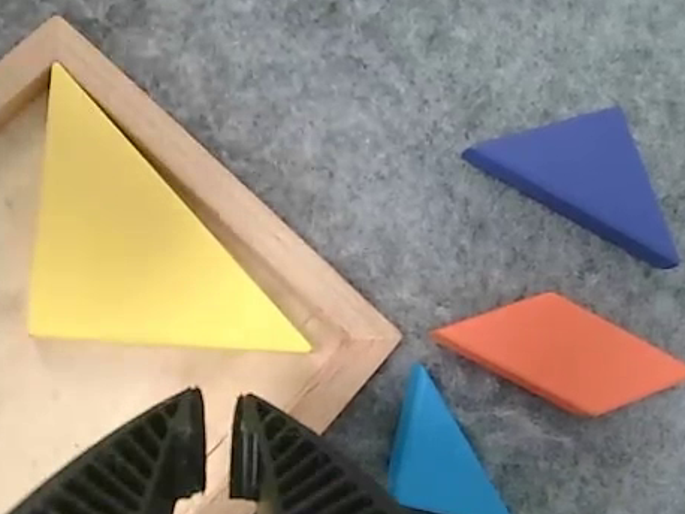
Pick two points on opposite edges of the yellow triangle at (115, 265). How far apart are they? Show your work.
Actual size ≈ 4.8 cm
Endpoints: (35, 337), (186, 203)
Size in pixels = √((186 − 35)² + (337 − 203)²) = 202 px
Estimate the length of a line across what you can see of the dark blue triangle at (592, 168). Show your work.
Actual size ≈ 3.4 cm
Endpoints: (565, 218), (623, 113)
Size in pixels = √((623 − 565)² + (218 − 113)²) = 120 px
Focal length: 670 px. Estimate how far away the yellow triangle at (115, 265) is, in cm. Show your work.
Depth = focal length × actual size ÷ size in pixels = 670 × 4.8 ÷ 202 = 15.9 cm
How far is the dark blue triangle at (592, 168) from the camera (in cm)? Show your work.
Depth = focal length × actual size ÷ size in pixels = 670 × 3.4 ÷ 120 = 19.0 cm
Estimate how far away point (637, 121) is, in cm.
20.2
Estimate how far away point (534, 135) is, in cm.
18.7
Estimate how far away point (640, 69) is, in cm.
20.5
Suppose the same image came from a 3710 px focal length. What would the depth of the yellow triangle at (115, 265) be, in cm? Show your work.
Depth = focal length × actual size ÷ size in pixels = 3710 × 4.8 ÷ 202 = 88.2 cm
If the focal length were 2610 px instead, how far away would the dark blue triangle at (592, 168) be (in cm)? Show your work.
Depth = focal length × actual size ÷ size in pixels = 2610 × 3.4 ÷ 120 = 74.0 cm
